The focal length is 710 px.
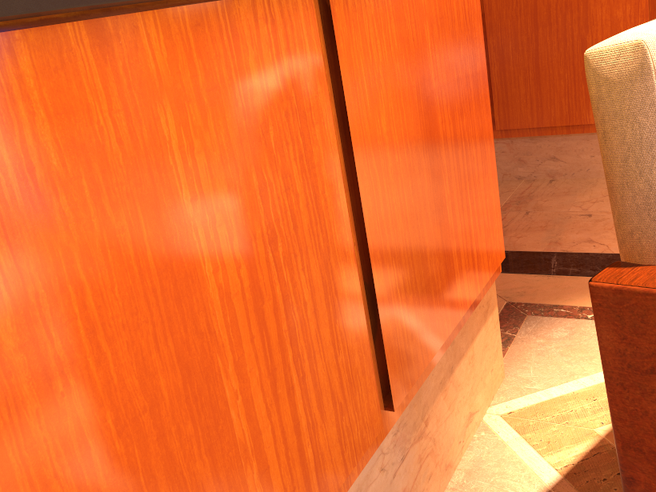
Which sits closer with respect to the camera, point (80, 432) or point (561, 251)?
point (80, 432)

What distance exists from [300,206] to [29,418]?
49 cm

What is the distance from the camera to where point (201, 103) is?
0.82 meters

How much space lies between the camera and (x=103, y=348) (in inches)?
27.5

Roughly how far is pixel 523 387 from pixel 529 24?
219cm

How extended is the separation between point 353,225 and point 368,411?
0.32 meters

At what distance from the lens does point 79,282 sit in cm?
67

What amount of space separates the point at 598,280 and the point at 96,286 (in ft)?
2.86

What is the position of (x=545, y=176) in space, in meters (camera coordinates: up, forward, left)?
(0.37, 3.82, -1.16)

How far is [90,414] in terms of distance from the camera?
0.69 m

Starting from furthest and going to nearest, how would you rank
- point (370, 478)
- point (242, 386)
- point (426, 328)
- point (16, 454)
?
point (426, 328)
point (370, 478)
point (242, 386)
point (16, 454)

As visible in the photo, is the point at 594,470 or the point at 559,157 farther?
the point at 559,157

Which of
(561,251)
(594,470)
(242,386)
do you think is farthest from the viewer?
(561,251)

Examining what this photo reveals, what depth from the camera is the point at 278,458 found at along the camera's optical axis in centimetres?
98

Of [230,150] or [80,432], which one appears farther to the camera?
[230,150]

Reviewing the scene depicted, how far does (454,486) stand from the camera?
166 cm

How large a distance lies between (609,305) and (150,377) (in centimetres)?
81

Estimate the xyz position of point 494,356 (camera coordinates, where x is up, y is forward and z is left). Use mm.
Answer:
(-300, 1962, -451)

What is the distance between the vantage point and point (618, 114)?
1.19 meters

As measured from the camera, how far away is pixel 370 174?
47.4 inches

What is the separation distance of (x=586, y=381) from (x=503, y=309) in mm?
520

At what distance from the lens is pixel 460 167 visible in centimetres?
160

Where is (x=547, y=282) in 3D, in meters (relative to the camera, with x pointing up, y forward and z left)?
(-0.13, 2.61, -0.79)
